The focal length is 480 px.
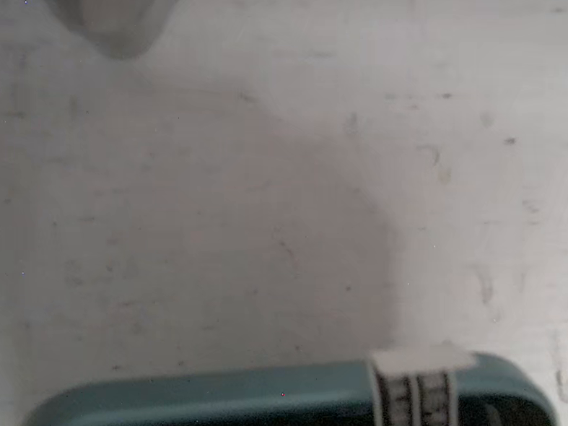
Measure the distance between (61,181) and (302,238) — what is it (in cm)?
4.1

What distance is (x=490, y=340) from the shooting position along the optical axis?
0.097m

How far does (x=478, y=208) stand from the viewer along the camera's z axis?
0.306ft

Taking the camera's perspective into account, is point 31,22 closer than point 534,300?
Yes

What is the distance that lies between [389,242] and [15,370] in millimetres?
69

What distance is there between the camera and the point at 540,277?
0.097 metres

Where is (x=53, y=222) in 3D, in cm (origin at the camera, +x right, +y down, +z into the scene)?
(-3.7, 0.2, 8.0)

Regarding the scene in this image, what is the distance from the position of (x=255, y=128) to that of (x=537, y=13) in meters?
0.054

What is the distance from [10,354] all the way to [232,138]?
0.051 m

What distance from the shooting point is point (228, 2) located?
0.082 metres

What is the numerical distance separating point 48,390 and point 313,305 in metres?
0.049

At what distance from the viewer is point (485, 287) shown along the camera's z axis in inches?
3.76

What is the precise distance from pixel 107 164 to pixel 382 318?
55 mm

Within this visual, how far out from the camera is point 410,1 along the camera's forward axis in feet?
0.285

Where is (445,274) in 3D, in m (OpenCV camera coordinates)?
(0.031, 0.011, 0.094)

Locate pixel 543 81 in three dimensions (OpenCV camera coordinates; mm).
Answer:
(48, -22, 93)

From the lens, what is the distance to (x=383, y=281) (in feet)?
0.300

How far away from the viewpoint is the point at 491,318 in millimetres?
96

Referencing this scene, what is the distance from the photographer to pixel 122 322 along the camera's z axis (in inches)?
3.29
